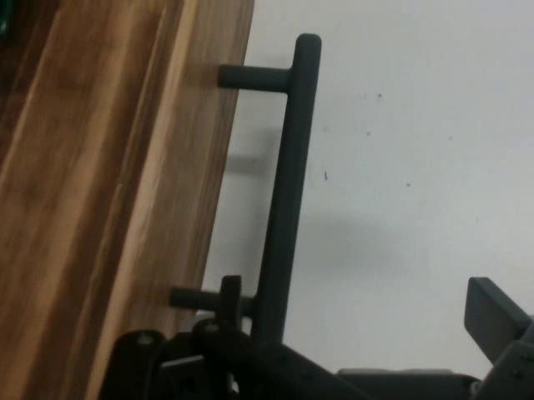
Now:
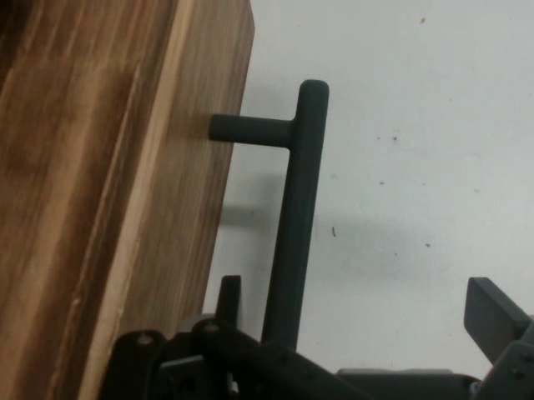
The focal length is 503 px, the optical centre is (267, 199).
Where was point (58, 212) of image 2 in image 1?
[103, 118]
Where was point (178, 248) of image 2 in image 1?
[194, 172]
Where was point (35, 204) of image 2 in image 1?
[83, 113]
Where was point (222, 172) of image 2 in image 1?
[227, 123]
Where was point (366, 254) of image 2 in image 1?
[354, 194]
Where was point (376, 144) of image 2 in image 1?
[363, 101]
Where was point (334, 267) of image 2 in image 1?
[326, 206]
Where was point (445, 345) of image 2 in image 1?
[423, 268]
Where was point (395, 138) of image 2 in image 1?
[380, 95]
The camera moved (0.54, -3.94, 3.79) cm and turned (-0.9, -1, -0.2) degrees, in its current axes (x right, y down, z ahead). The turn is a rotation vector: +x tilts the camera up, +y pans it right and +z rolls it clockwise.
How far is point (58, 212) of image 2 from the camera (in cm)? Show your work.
Match in image 1: (103, 118)
Lens distortion: small
With the camera's turn undone = (103, 118) rotated by (0.9, 1, 0.2) degrees = (113, 110)
Shift in y = 110 - 212 = -102 px
Pixels from centre = 110 - 199 = -89 px
Depth = (focal length * move down - pixels from centre * move ahead) / shift = (503 * (-3.94) - (-89) * 3.79) / (-102) = (-1981.82 - (-337.31)) / (-102) = -1644.51 / (-102) = 16.1 cm
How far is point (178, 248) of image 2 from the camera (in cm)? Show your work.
Match in image 1: (194, 172)
Lens distortion: small
With the camera's turn undone = (194, 172) rotated by (0.9, 1, 0.2) degrees = (203, 164)
Shift in y = 164 - 248 = -84 px
Pixels from centre = 164 - 199 = -35 px
Depth = (focal length * move down - pixels from centre * move ahead) / shift = (503 * (-3.94) - (-35) * 3.79) / (-84) = (-1981.82 - (-132.65)) / (-84) = -1849.17 / (-84) = 22.0 cm
